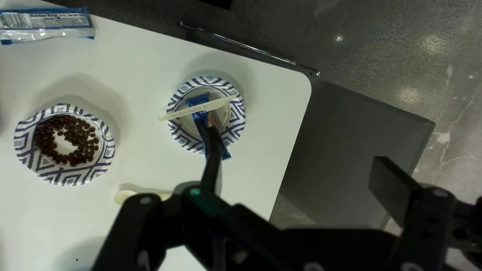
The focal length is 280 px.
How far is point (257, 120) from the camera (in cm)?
58.0
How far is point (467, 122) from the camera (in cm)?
165.5
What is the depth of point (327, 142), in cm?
97.7
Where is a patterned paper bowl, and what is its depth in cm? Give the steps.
Location: (64, 175)
Edge pixels: (48, 108), (81, 184)
Size in the image = √((81 − 48)² + (184 − 108)²) = 83 px
Real size ≈ 14.2 cm
Distance = focal length × real size ÷ size in the image = 280 × 14.2 ÷ 83 = 47.9 cm
